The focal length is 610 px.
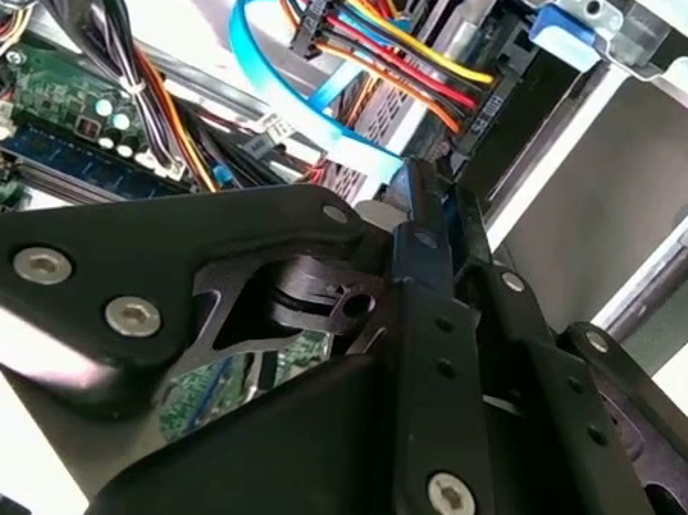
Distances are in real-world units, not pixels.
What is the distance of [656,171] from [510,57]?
0.295 feet

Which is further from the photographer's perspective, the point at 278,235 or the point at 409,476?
the point at 278,235

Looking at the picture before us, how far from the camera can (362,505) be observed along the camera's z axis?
0.217 feet

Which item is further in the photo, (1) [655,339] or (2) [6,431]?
(1) [655,339]

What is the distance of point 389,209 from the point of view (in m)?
0.129

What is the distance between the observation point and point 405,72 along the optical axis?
0.149 m

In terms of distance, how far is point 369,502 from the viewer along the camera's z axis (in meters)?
0.066

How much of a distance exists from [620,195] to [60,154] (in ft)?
0.820

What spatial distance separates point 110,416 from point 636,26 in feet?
0.472

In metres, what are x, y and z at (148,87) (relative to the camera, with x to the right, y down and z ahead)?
(-0.075, -0.066, 0.238)

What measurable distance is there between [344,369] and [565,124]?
0.357 ft

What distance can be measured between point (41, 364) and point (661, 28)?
150 millimetres

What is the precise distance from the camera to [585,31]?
14.3 cm

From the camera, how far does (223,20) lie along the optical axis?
0.961 feet

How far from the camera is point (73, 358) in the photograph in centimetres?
6.6

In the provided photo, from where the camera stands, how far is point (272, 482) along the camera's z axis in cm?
6.5

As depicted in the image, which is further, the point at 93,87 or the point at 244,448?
the point at 93,87

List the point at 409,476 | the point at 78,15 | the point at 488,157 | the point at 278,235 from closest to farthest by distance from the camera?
1. the point at 409,476
2. the point at 278,235
3. the point at 488,157
4. the point at 78,15

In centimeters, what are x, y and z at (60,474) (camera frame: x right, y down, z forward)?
(-3.0, 2.3, 6.6)

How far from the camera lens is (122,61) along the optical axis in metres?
0.227

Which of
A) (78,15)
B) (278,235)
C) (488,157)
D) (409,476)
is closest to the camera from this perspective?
(409,476)

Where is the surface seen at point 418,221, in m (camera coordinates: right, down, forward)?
(0.015, -0.007, 0.123)

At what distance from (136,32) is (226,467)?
0.919ft
